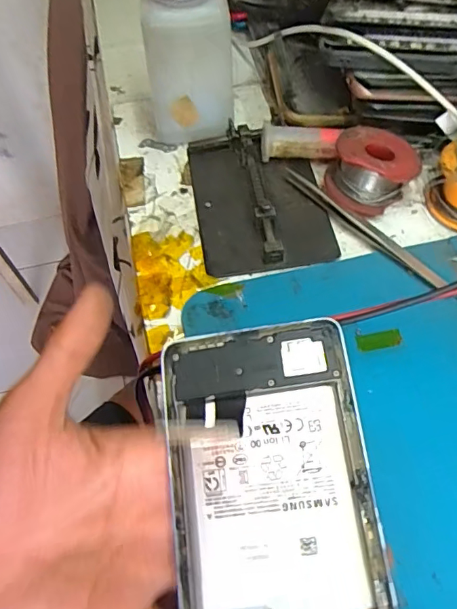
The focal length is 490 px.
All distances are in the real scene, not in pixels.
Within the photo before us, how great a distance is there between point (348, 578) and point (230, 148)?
27.8 cm

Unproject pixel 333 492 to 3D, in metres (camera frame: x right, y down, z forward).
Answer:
(0.038, 0.067, 0.167)

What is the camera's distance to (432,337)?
0.255 m

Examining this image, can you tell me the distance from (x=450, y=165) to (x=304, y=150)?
9.1 centimetres

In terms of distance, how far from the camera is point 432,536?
0.196 meters

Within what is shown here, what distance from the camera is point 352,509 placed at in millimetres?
164

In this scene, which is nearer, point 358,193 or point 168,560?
point 168,560

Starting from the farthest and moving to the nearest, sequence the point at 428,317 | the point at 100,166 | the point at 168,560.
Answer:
the point at 100,166 → the point at 428,317 → the point at 168,560

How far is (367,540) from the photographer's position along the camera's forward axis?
16.0 cm

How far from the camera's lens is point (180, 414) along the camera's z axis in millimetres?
187

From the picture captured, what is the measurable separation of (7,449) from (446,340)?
0.707ft

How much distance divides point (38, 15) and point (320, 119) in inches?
49.17

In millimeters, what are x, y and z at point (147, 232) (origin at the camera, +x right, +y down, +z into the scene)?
(-50, -42, 310)

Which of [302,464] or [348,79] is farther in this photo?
[348,79]

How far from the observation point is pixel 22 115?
1.446m

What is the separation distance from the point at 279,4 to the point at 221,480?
1.249 feet

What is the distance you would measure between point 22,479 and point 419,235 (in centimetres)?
25.1

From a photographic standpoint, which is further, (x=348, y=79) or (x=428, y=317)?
(x=348, y=79)

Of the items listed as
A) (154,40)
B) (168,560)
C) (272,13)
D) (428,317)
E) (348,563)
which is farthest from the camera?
(272,13)

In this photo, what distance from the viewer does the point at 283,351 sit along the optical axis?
0.623ft

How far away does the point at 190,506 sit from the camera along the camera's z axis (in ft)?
0.565

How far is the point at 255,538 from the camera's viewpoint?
16.4 centimetres

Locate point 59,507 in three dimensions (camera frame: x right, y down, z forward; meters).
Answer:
(-0.068, 0.083, 0.192)
